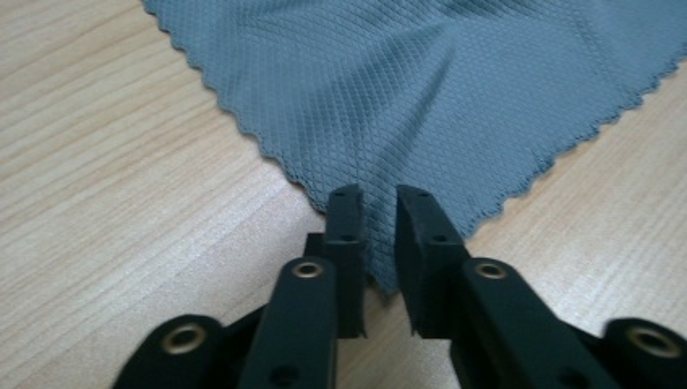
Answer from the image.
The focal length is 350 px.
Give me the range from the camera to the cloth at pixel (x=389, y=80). Estimated at 137 millimeters.
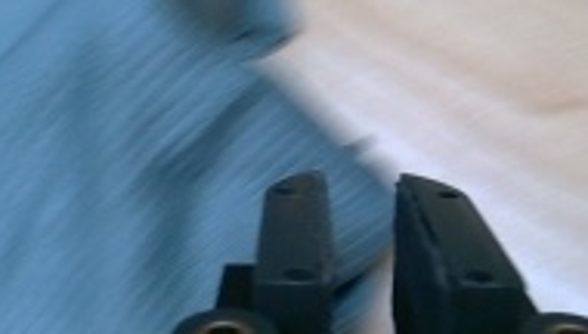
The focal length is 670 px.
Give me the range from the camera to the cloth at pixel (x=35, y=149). Estimated at 144 millimeters.
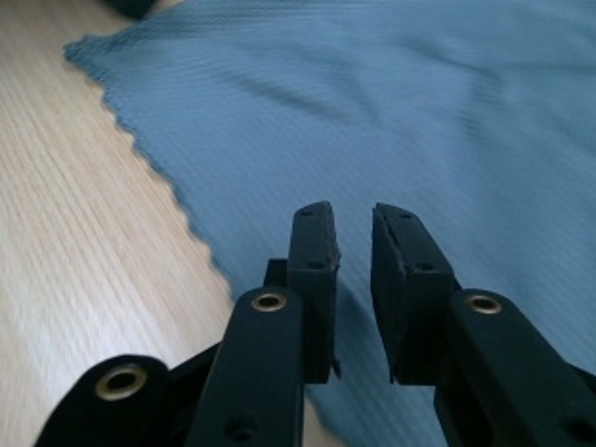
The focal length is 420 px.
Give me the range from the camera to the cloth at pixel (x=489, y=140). Estimated at 149 millimeters.
